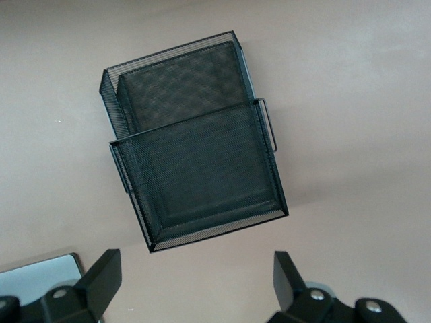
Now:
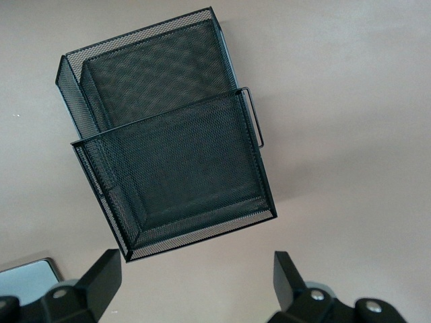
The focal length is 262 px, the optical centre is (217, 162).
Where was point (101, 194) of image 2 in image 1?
[131, 190]
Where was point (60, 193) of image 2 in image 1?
[89, 192]
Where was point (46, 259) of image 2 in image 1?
[71, 254]
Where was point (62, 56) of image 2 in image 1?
[104, 70]
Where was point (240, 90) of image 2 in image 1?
[257, 100]
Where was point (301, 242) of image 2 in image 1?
[311, 247]
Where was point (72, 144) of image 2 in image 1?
[110, 143]
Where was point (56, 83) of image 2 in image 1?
[100, 91]
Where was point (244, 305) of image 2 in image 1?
[255, 308]
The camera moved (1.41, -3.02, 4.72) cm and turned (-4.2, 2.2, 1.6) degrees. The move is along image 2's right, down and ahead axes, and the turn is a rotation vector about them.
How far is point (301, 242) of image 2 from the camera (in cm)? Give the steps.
Match in image 1: (311, 247)
Lens distortion: small
Without the rotation = (311, 247) rotated by (4.2, -2.2, -1.6) degrees = (300, 223)
Disparity in y = 223 - 242 = -19 px
Pixels from centre = 223 - 162 = 61 px
Depth = (focal length · move down - pixels from centre · move ahead) / disparity = (262 · (-3.02) - 61 · 4.72) / (-19) = (-791.24 - 287.92) / (-19) = -1079.16 / (-19) = 56.8 cm
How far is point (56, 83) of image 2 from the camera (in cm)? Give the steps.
Match in image 1: (100, 91)
Lens distortion: small
Without the rotation = (100, 91) rotated by (4.2, -2.2, -1.6) degrees = (83, 72)
Disparity in x = 83 - 56 = 27 px
Pixels from centre = 83 - 217 = -134 px
Depth = (focal length · move right - pixels from centre · move ahead) / disparity = (262 · 1.41 - (-134) · 4.72) / 27 = (369.42 - (-632.48)) / 27 = 1001.9 / 27 = 37.1 cm
